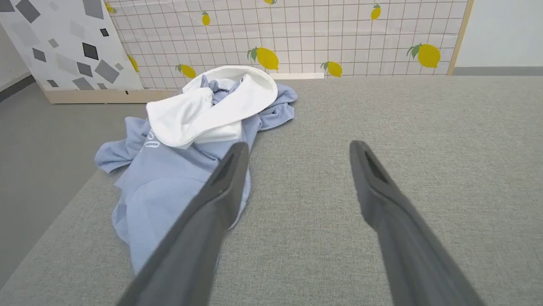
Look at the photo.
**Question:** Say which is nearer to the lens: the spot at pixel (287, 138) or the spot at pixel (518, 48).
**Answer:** the spot at pixel (287, 138)

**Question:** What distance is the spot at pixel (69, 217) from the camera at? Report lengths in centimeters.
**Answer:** 31.1 cm

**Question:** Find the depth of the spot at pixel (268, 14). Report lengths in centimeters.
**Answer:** 85.0 cm

